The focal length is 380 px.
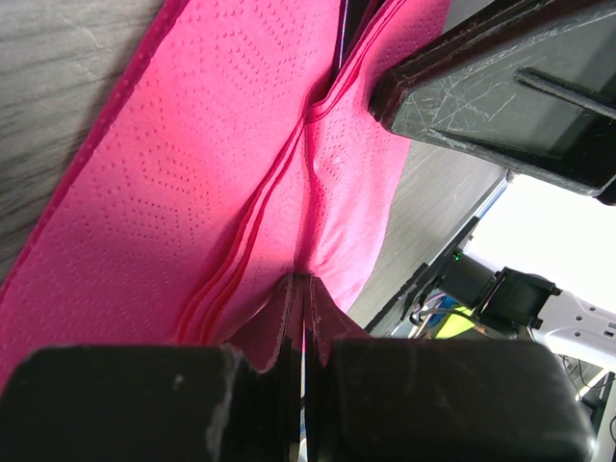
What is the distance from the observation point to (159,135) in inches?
2.67

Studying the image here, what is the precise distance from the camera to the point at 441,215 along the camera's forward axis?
346mm

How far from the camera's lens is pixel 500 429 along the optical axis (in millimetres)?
29

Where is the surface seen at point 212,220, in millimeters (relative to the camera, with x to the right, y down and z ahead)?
(-24, -3, 92)

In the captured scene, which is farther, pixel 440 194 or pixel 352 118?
pixel 440 194

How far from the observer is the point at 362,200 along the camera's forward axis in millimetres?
137

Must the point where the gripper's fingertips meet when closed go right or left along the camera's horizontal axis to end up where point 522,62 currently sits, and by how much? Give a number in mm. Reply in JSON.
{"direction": "right", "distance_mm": 57}

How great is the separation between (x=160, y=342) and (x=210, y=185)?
0.048 m

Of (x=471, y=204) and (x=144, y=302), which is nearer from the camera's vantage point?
(x=144, y=302)

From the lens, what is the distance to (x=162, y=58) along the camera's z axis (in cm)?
6.0

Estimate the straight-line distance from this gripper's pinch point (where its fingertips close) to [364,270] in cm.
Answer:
3.6

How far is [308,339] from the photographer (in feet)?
0.277

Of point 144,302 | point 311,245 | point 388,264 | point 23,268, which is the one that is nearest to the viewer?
point 23,268

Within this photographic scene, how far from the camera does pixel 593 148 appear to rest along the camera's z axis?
12.3 cm

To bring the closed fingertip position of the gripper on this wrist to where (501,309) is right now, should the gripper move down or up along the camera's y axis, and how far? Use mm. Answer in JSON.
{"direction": "down", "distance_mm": 76}

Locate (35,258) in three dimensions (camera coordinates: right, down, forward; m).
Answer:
(-0.046, 0.004, 0.063)

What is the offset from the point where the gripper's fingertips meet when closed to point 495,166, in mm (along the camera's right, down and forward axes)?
(231, -100, 311)

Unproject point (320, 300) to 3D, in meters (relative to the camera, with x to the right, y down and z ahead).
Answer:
(0.003, 0.020, 0.109)

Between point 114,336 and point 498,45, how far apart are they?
0.116 m

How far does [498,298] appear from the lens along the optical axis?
0.470 meters

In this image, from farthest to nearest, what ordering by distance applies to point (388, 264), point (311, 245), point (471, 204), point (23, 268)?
point (471, 204) → point (388, 264) → point (311, 245) → point (23, 268)

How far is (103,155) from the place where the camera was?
6.2cm

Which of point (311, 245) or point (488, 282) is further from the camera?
point (488, 282)

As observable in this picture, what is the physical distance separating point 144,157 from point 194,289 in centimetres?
4.5

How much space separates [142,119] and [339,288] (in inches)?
4.57

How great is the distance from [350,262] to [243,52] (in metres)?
0.102
